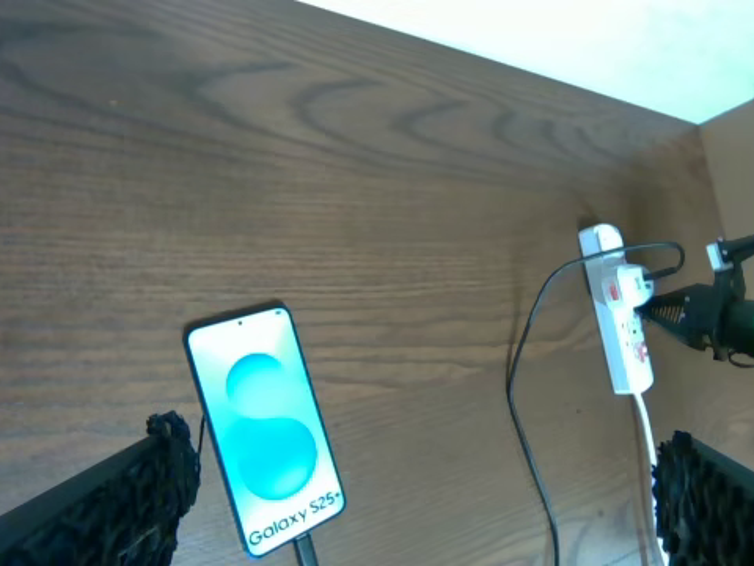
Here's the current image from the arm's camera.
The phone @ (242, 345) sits 287 mm from the gripper's fingertips.
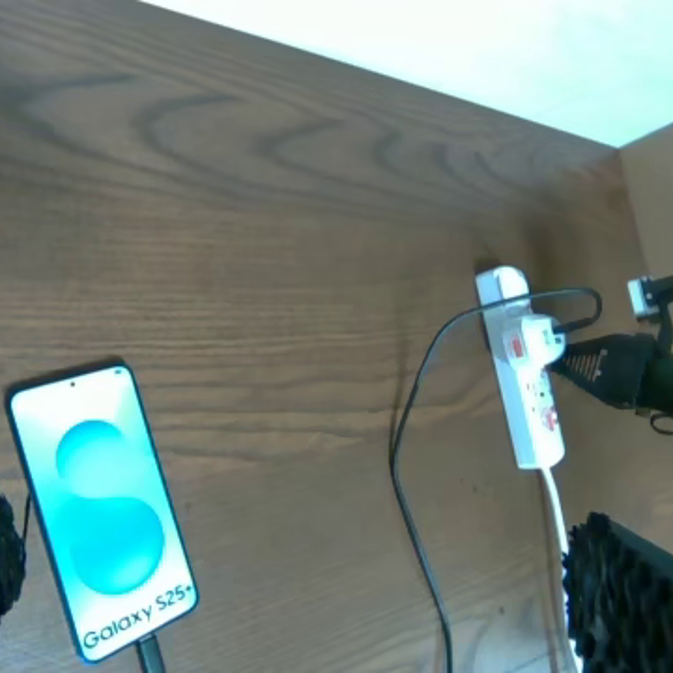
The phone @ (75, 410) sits 287 mm from the gripper's fingertips.
